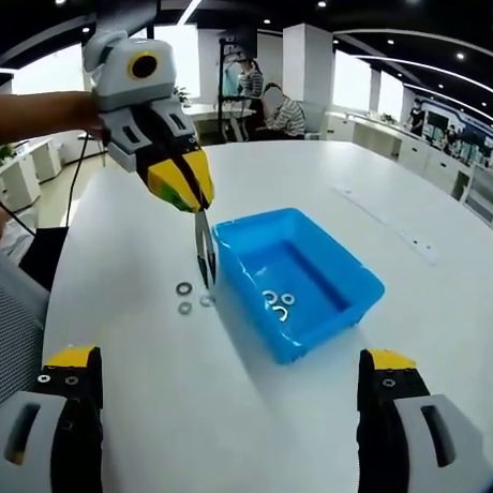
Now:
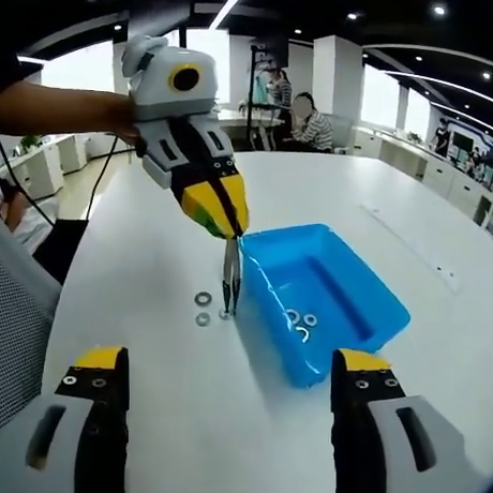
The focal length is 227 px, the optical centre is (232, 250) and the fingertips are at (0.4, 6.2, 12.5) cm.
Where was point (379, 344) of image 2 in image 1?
[358, 316]
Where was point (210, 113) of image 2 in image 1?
[172, 97]
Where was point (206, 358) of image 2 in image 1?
[191, 345]
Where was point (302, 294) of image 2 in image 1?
[279, 276]
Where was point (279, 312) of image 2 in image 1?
[256, 294]
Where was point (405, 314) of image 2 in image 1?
[380, 286]
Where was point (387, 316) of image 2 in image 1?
[362, 289]
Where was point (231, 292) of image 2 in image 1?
[208, 267]
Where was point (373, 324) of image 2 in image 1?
[349, 297]
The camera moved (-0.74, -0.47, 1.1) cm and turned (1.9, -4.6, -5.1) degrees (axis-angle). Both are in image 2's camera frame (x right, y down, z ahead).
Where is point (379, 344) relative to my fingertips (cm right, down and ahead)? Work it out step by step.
Match in image 1: (358, 316)
Lens distortion: too large to triangulate
Estimated depth ≈ 14.2 cm
Right of the camera ≈ 11.8 cm
Down from the camera ≈ 7.5 cm
From the fingertips = (right, down, depth) - fingertips = (11.8, 7.5, 14.2) - (0.4, 6.2, 12.5) = (11.4, 1.3, 1.7) cm
If I closed now, would that point be between the fingertips? no
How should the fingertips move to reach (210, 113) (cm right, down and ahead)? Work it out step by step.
Match in image 1: (172, 97)
Lens distortion: too large to triangulate
Estimated depth ≈ 19.6 cm
Right of the camera ≈ -2.2 cm
Down from the camera ≈ -13.7 cm
From the fingertips = (right, down, depth) - fingertips = (-2.2, -13.7, 19.6) - (0.4, 6.2, 12.5) = (-2.6, -19.9, 7.1) cm
If I closed now, would that point be between the fingertips? no
